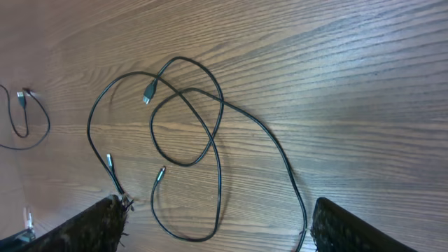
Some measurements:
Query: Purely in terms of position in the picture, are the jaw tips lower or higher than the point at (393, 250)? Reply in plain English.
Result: The jaw tips are higher in the picture.
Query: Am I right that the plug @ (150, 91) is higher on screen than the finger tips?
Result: Yes.
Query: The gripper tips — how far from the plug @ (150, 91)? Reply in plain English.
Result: That's about 36.1 centimetres.
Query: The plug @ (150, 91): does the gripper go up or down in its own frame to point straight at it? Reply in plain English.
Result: The gripper should go down.
